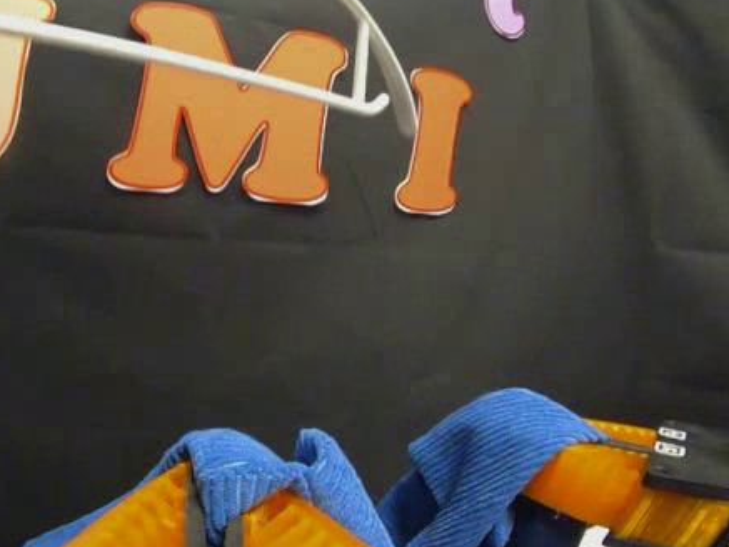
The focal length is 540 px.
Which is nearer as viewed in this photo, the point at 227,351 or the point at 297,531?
the point at 297,531

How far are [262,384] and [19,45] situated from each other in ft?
2.260

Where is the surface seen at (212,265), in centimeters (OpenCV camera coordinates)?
(-21.5, -1.0, 73.8)

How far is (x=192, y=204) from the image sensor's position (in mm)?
695

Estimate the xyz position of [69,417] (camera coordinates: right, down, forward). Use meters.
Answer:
(-0.425, 0.264, 0.691)

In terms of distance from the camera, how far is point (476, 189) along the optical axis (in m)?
0.959

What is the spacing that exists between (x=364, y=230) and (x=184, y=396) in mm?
415

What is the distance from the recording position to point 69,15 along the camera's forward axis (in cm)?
52.9

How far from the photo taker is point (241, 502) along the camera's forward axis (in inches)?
4.57

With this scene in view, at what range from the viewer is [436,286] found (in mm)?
971

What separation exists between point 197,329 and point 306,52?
0.491 m

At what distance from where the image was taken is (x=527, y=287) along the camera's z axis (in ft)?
3.426

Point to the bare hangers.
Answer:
[22, 17]

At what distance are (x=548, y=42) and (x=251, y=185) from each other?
730mm

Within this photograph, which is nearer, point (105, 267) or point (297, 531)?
point (297, 531)

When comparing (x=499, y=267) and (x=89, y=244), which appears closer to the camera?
(x=89, y=244)

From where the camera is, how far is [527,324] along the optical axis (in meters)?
1.045

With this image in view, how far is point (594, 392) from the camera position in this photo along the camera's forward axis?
1.019 metres
